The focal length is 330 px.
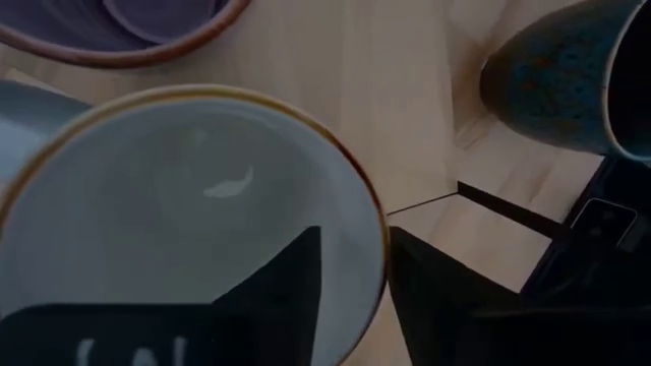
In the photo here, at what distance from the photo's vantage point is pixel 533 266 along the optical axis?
1.193ft

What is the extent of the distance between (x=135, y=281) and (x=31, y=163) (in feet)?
0.194

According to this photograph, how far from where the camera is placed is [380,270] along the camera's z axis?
97 millimetres

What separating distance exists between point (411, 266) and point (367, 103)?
0.149 metres

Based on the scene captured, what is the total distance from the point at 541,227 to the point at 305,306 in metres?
0.159

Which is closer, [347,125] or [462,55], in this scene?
[347,125]

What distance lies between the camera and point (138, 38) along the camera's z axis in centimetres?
16.8

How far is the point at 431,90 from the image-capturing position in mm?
222

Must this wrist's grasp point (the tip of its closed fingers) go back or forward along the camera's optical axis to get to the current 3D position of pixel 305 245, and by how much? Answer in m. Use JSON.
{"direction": "back", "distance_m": 0.022}

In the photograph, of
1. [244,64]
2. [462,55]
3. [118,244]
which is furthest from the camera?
[462,55]

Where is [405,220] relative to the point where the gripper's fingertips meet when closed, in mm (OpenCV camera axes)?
(59, 11, 184)

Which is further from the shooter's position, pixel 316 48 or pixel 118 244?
pixel 316 48

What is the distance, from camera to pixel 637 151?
0.206m

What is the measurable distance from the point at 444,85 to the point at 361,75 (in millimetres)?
61

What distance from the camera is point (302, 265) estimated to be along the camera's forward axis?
0.075 meters

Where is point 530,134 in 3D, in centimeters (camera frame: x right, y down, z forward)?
(15.1, -3.9, 24.3)

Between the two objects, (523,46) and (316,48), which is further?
(523,46)

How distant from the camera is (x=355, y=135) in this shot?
0.703 feet

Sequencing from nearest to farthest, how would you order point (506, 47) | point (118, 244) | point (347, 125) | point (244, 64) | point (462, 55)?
point (118, 244)
point (244, 64)
point (347, 125)
point (506, 47)
point (462, 55)

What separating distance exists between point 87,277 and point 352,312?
8.6 centimetres

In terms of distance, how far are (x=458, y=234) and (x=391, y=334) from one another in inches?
4.65

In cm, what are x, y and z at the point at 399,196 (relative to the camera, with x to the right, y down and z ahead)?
(5.1, 0.7, 23.7)

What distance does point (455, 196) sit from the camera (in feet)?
1.002

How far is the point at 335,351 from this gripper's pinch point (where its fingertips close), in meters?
0.034

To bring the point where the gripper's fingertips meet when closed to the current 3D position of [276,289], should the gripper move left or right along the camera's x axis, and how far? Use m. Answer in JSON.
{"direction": "left", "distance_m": 0.020}

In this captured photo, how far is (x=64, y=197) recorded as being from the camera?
95 mm

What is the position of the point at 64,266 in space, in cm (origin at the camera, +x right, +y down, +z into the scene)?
(-8.0, 2.5, 9.9)
